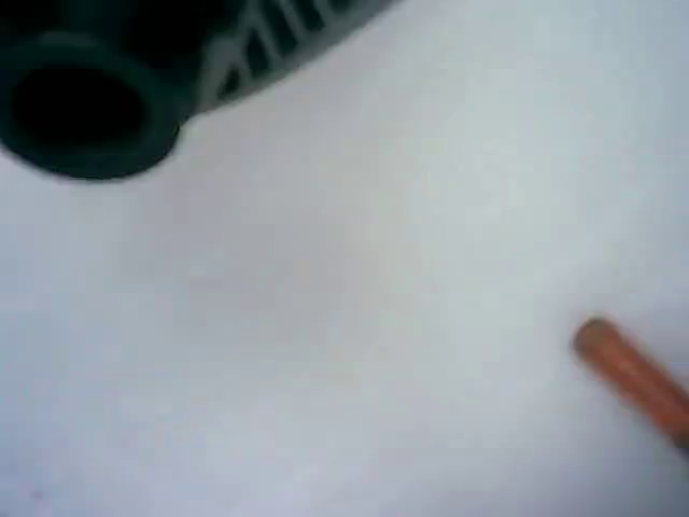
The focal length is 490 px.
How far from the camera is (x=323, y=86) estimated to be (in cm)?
9.0

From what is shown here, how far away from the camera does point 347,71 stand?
0.09m

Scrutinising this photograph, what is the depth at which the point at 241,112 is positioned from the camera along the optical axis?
0.09 meters

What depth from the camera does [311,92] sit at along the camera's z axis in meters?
0.09

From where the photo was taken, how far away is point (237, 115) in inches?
3.67

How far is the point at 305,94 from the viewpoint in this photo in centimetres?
9.1

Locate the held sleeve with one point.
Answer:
(79, 108)
